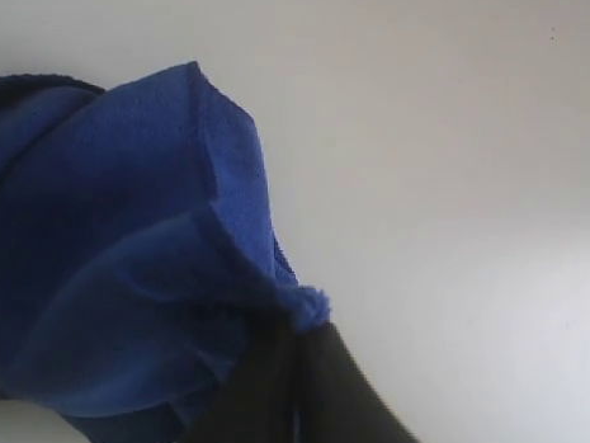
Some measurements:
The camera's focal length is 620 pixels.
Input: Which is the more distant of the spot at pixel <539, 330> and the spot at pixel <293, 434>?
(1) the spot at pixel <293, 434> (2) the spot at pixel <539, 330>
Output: 2
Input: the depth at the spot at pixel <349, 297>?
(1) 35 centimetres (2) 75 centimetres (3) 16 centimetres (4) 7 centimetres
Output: 1
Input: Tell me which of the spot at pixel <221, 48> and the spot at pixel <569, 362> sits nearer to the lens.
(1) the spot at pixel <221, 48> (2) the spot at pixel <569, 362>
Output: 1
